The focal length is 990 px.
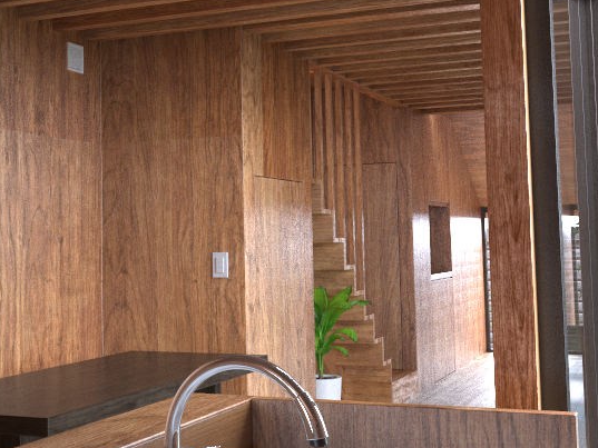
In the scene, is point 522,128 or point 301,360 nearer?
point 522,128

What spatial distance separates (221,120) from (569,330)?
2.34 m

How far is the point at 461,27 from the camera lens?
5143 millimetres

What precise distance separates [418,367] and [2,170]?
178 inches

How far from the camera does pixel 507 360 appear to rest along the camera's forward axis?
2409mm

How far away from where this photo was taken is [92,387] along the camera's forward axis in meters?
3.50

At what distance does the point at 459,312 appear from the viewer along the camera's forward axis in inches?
378

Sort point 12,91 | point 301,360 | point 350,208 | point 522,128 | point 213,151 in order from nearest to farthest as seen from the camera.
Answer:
1. point 522,128
2. point 12,91
3. point 213,151
4. point 301,360
5. point 350,208

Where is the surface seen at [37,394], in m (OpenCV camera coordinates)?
(-0.89, 0.58, 3.35)

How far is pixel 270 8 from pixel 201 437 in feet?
11.1

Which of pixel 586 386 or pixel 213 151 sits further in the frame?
pixel 213 151

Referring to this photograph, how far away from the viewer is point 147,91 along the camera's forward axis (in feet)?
16.8

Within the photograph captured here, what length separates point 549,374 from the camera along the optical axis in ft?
7.96

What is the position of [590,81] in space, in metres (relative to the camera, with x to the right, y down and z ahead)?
(1.26, -0.62, 4.31)

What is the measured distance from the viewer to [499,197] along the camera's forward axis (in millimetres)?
2418

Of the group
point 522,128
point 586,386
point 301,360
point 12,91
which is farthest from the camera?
point 301,360

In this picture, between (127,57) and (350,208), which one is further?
(350,208)

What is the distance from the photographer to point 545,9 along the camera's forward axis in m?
2.44

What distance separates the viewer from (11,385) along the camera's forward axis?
3.57 metres

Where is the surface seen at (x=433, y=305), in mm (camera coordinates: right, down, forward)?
(1152, 693, 8630)

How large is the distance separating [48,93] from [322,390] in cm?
252

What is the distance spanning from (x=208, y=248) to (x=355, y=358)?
8.25 feet

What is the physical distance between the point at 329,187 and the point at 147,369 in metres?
2.61
